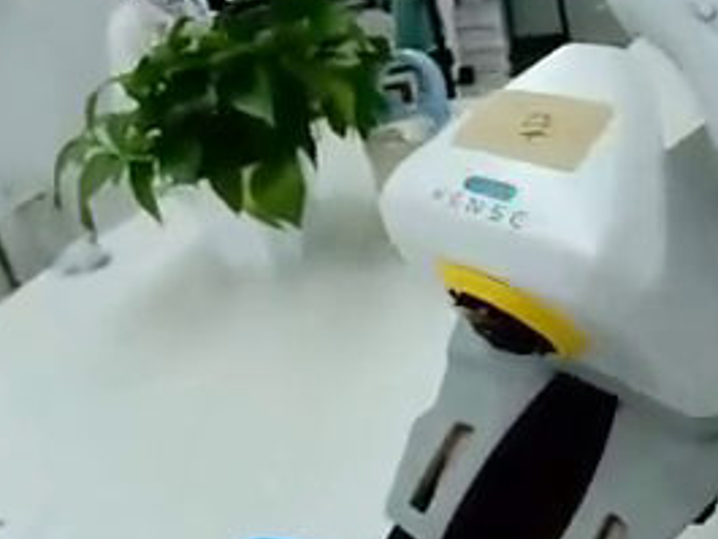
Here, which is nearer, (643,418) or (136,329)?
(643,418)

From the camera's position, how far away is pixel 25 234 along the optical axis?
116.27 inches

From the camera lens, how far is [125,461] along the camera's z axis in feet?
1.27

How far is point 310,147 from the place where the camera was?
1.948 ft

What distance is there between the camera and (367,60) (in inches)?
23.41

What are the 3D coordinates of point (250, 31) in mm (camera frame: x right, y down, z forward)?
(-117, -259, 573)

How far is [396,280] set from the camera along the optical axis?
22.20 inches

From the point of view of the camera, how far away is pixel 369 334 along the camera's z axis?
18.85 inches

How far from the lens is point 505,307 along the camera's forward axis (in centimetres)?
8.8

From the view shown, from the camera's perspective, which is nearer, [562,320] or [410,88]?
[562,320]

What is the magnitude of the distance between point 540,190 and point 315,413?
33.8 cm

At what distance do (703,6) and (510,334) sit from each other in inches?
2.52

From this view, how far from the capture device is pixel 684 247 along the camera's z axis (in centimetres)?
7.4

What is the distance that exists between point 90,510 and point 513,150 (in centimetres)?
37.7

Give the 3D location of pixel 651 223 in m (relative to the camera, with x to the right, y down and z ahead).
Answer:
(0.040, -0.007, 0.072)

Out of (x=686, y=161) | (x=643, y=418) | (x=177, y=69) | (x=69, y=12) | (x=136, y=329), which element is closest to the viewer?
(x=686, y=161)

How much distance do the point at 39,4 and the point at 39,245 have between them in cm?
139.8

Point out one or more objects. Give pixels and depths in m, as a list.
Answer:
- leafy plant [223, 115]: 0.551 m
